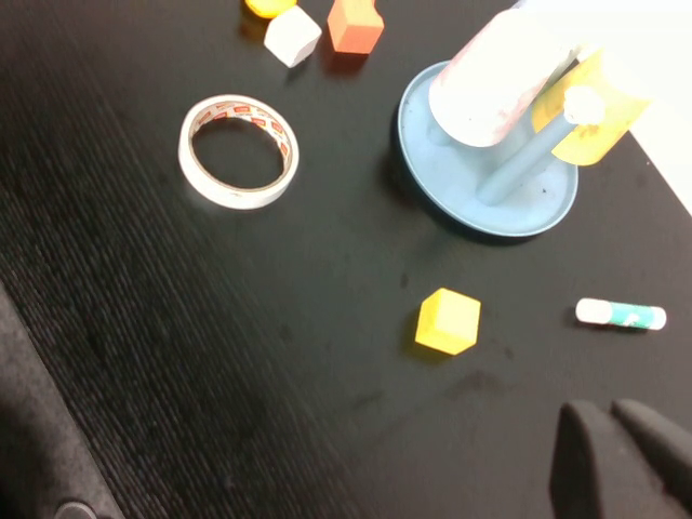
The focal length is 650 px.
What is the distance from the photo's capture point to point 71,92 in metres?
0.480

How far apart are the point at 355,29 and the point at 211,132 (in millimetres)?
160

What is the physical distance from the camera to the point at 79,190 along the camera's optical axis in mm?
455

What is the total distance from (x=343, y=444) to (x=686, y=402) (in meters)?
0.311

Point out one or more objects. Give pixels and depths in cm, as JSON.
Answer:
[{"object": "yellow block", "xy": [449, 320], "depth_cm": 47.4}]

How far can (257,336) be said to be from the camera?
0.457 metres

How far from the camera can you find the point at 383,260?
20.19 inches

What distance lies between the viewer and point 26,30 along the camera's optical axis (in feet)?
1.598

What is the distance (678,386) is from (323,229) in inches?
13.09

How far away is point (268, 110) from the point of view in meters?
0.522

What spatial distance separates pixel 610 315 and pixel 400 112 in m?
0.244

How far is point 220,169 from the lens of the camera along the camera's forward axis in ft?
1.632

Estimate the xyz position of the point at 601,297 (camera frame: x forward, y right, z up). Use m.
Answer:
(0.570, 0.229, -0.026)

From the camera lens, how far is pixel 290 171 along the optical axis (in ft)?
1.636

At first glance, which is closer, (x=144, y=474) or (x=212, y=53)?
(x=144, y=474)

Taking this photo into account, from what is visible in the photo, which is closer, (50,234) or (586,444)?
(586,444)

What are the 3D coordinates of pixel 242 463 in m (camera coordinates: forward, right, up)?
(0.421, -0.061, -0.126)

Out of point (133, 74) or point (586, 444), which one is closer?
point (586, 444)
